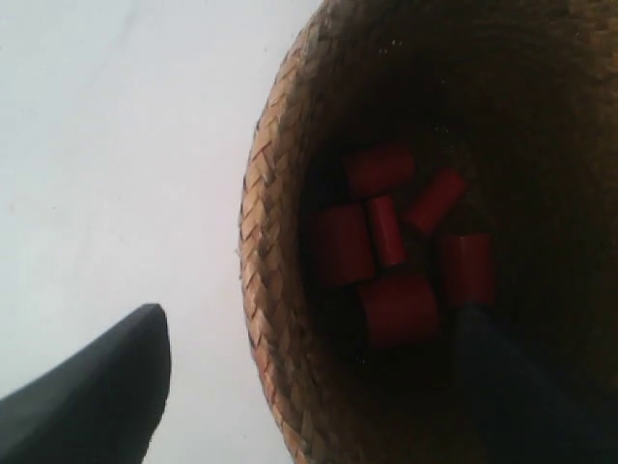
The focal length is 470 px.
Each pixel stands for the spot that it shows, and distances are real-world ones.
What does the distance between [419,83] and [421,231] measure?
0.407 feet

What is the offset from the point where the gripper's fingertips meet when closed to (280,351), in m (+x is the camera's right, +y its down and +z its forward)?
(-0.010, 0.013, 0.031)

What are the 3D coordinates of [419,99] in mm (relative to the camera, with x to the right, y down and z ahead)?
(82, -81, 348)

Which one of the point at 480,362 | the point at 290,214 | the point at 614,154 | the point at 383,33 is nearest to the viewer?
the point at 480,362

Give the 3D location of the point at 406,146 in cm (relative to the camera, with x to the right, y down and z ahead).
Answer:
(7.8, -5.0, 37.4)

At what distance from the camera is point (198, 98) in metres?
0.40

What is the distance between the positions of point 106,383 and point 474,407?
0.259 feet

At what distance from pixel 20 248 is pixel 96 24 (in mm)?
187

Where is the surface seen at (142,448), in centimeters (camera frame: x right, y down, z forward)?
(-3.5, 5.0, 10.1)

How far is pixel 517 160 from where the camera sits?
1.173ft

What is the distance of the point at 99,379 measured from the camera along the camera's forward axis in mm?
84

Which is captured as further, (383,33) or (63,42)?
(63,42)

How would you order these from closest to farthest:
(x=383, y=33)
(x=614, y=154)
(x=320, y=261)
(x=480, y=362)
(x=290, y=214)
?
(x=480, y=362), (x=290, y=214), (x=383, y=33), (x=614, y=154), (x=320, y=261)

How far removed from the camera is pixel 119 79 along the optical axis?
387mm

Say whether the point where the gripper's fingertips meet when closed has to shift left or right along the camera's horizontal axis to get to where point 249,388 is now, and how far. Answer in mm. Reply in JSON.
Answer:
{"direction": "left", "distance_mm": 47}

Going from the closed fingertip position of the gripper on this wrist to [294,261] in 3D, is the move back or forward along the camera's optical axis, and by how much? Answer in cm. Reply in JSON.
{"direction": "forward", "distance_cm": 6.4}

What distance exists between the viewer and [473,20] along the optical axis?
24.3cm

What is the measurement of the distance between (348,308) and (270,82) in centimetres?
20.1

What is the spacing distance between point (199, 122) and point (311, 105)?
0.24 meters

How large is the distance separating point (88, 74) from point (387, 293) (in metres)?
0.29

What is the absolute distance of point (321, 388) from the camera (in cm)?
17.7

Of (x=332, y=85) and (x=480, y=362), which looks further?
(x=332, y=85)

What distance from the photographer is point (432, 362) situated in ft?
1.19

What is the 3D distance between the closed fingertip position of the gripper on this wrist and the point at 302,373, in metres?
0.05

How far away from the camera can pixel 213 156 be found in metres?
0.39

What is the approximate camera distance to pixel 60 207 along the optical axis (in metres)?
0.37

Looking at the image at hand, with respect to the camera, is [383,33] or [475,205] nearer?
[383,33]
